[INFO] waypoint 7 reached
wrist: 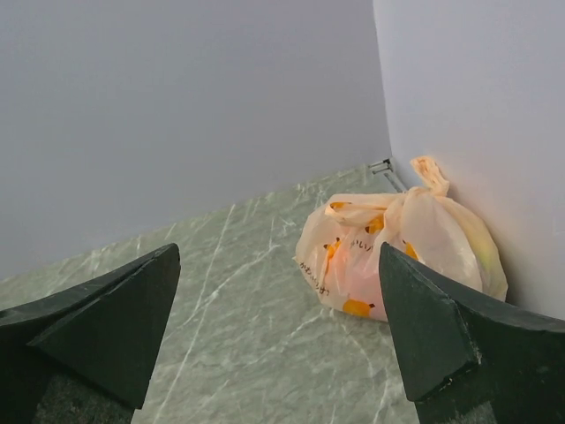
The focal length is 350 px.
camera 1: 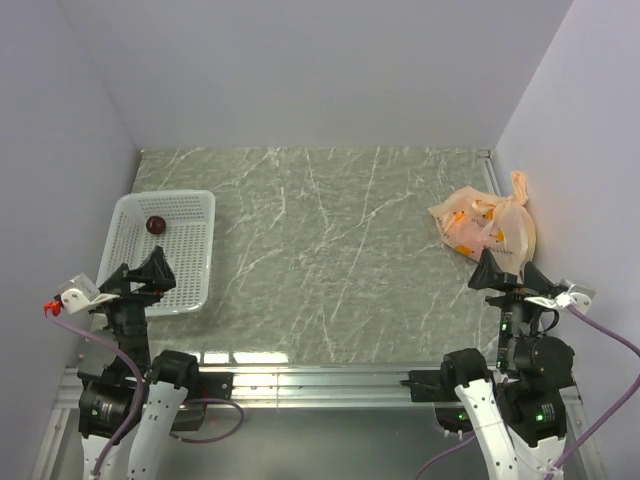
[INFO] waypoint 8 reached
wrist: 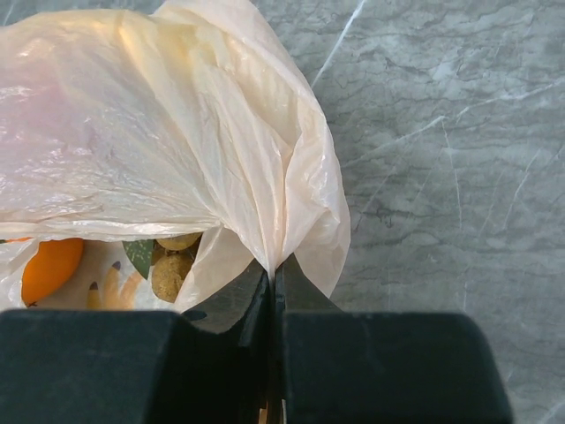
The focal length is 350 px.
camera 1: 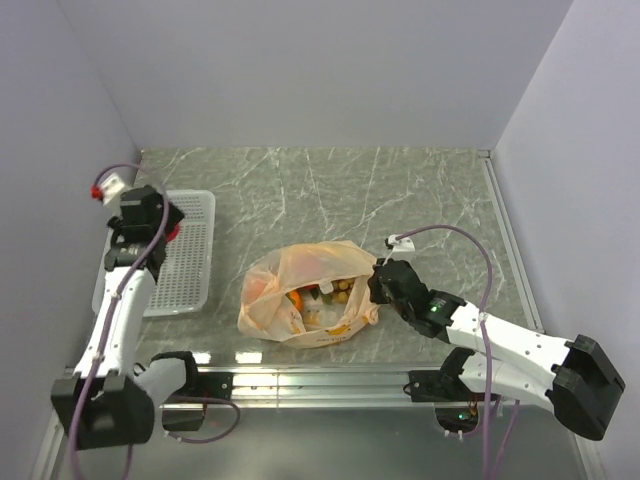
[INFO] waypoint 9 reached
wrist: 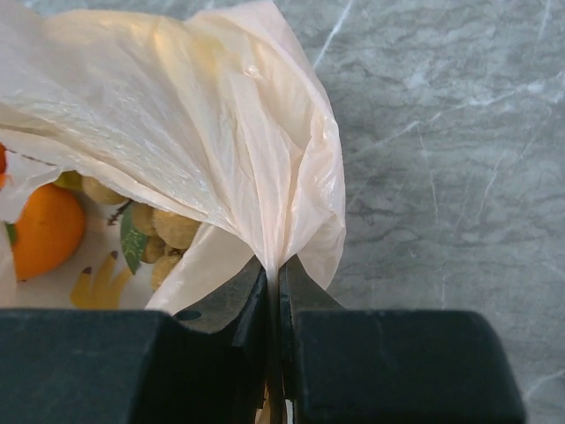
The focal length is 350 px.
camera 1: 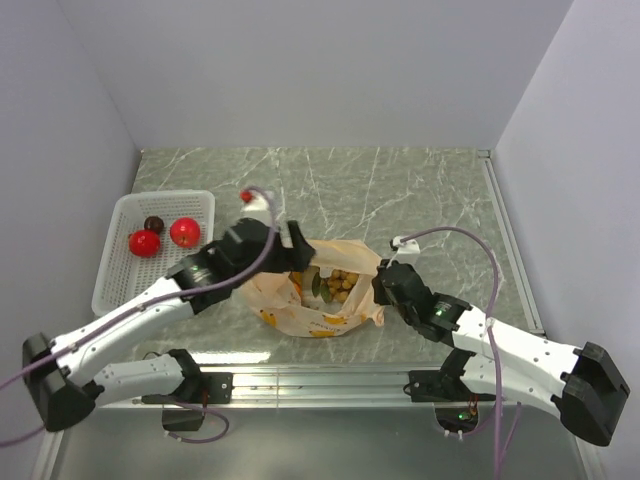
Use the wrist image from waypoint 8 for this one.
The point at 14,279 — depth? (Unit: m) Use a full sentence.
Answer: From the lens, the point at 14,279 is about 0.205 m away.
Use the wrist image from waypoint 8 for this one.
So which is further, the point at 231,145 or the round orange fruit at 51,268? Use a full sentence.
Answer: Comparing how far the point at 231,145 and the round orange fruit at 51,268 are from the camera, the farther is the round orange fruit at 51,268.
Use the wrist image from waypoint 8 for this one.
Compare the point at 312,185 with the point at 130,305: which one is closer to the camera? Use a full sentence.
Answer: Between the point at 312,185 and the point at 130,305, the one closer to the camera is the point at 312,185.
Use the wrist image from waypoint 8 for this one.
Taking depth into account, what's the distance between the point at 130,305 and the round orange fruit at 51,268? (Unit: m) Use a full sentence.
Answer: The point at 130,305 and the round orange fruit at 51,268 sit about 0.057 m from each other.
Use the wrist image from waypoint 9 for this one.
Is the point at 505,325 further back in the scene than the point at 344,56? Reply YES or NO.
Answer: NO
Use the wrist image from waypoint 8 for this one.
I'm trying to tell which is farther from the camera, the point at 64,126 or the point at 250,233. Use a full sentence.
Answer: Measured from the camera, the farther of the point at 64,126 and the point at 250,233 is the point at 64,126.
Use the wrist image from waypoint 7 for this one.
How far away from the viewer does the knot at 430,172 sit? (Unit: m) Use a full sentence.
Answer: The knot at 430,172 has a depth from the camera of 0.581 m.
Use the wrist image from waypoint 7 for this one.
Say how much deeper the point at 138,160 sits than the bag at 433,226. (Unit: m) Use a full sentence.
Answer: The point at 138,160 is more remote from the camera than the bag at 433,226 by 0.312 m.
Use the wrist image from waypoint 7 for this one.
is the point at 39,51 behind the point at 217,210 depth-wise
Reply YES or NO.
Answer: NO
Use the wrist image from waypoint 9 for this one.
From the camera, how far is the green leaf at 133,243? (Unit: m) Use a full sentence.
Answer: The camera sees the green leaf at 133,243 at a depth of 0.233 m.
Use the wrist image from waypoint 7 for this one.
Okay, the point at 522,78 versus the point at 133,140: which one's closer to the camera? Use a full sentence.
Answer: Weighing the point at 522,78 against the point at 133,140 for camera distance, the nearer is the point at 522,78.
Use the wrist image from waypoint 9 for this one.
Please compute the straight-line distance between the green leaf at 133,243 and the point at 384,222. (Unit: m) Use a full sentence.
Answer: The straight-line distance between the green leaf at 133,243 and the point at 384,222 is 0.168 m.
